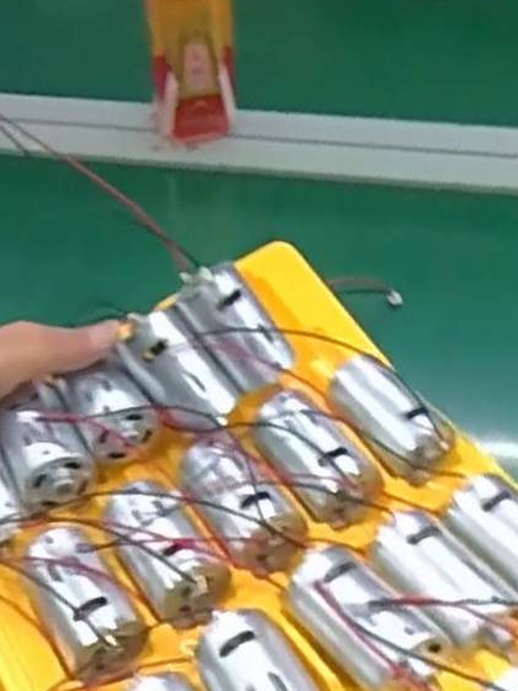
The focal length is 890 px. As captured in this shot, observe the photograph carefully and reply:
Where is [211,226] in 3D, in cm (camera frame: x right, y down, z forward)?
(-4.0, -10.1, 75.0)

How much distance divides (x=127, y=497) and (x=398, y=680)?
14.0cm

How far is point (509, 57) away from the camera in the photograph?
1001mm

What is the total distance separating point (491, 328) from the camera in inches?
28.54

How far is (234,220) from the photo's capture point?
75.0 cm

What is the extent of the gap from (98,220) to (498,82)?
0.50 meters

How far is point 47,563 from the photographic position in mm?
375

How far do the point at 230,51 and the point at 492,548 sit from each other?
0.48 metres

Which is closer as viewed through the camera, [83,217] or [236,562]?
[236,562]

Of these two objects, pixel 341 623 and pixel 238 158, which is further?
pixel 238 158

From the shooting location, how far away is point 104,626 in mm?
355

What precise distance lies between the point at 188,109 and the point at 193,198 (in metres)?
0.07

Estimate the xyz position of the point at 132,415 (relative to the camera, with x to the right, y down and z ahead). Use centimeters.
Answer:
(-5.7, 3.2, 40.3)

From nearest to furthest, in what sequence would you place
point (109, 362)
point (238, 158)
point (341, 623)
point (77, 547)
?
point (341, 623), point (77, 547), point (109, 362), point (238, 158)

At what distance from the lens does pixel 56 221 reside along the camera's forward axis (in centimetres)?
82.1

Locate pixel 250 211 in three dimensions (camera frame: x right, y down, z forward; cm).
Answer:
(-0.7, -11.2, 74.5)

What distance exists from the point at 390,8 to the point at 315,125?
0.26 meters

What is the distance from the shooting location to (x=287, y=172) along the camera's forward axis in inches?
29.39

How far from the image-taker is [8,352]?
409 mm

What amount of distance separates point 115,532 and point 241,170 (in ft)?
1.43

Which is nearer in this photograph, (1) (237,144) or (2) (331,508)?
(2) (331,508)

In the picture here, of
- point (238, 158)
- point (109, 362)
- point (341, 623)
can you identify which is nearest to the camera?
point (341, 623)

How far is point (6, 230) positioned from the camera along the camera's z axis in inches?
33.53
